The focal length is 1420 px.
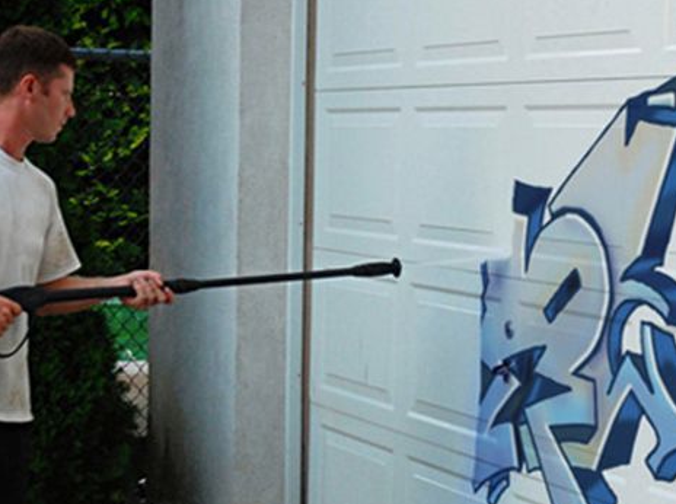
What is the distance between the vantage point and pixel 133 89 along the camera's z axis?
6155 mm

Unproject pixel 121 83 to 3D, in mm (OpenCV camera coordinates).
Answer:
(-935, -728, 6126)

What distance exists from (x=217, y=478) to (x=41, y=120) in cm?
203

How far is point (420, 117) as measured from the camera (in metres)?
4.45

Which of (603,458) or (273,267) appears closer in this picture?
(603,458)

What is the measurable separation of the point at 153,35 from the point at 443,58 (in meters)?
1.83

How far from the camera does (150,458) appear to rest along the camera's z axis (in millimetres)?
5798

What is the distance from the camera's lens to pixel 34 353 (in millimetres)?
4751

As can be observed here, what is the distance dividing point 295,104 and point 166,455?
1540mm

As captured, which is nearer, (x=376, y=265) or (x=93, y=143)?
(x=376, y=265)

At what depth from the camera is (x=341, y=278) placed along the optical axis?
16.2ft

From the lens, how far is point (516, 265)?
4.02m

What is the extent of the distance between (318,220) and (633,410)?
172 cm

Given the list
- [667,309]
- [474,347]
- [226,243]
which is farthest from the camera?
[226,243]

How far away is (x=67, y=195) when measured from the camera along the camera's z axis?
4.87m

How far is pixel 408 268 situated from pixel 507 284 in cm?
51

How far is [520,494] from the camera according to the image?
4050 millimetres

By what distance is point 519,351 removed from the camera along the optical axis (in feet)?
13.2

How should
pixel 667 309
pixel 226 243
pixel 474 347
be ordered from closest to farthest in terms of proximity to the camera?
pixel 667 309 → pixel 474 347 → pixel 226 243

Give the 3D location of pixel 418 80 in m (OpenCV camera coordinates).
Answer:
(0.25, -0.53, 4.46)

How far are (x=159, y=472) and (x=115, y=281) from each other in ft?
6.84

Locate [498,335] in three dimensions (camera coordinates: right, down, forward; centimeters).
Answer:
(46, 24, 411)
